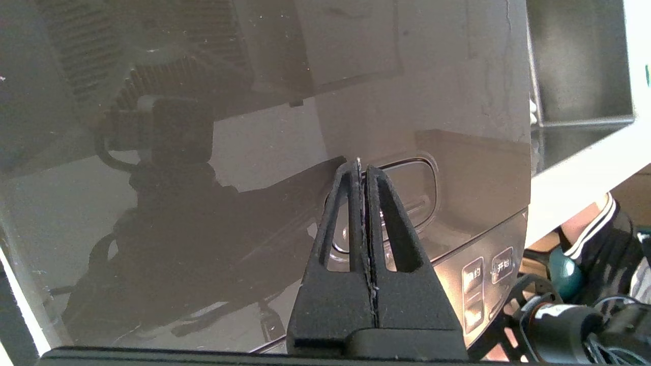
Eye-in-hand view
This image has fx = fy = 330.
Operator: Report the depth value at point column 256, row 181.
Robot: 124 mm.
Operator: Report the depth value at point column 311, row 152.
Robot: 133 mm.
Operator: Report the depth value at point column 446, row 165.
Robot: 169 mm.
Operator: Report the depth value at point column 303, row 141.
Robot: 131 mm.
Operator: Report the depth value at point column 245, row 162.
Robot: 121 mm.
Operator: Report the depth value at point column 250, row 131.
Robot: 121 mm.
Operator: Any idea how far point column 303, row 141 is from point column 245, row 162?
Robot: 25 mm.
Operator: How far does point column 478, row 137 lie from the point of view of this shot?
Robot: 177 mm.
